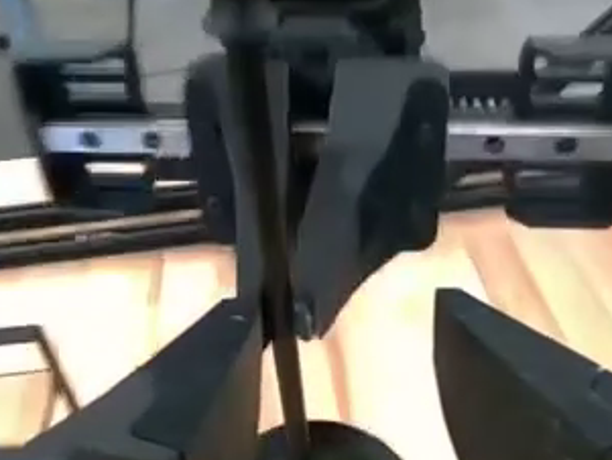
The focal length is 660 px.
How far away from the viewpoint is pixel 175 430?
0.207ft

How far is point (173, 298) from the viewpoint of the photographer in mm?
572

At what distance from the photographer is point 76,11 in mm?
3045

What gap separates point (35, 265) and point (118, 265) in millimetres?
82

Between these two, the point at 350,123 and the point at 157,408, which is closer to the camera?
the point at 157,408

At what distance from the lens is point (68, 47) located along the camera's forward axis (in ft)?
0.636

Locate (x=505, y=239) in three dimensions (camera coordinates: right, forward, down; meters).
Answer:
(0.181, 0.605, 0.008)

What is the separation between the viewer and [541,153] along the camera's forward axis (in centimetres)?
18.7

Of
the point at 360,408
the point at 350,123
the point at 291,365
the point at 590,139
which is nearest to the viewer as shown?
the point at 291,365

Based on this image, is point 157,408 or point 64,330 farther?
point 64,330

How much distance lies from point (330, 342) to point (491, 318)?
1.447ft

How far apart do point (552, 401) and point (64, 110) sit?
0.575ft

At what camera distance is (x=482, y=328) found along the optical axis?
88 mm

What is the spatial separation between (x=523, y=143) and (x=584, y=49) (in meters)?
0.030

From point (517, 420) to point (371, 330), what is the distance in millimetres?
464

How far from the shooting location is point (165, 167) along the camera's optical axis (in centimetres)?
20.6

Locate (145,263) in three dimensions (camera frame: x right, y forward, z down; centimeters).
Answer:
(-14.9, 60.8, 3.1)

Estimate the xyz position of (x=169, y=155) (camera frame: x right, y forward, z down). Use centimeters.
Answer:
(-4.2, 20.1, -2.3)

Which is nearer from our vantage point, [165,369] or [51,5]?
[165,369]

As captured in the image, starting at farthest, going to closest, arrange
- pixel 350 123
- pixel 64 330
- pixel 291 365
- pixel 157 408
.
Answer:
pixel 64 330, pixel 350 123, pixel 291 365, pixel 157 408

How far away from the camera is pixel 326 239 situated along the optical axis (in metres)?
0.142

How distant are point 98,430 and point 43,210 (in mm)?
632

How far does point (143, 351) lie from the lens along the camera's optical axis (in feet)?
1.745
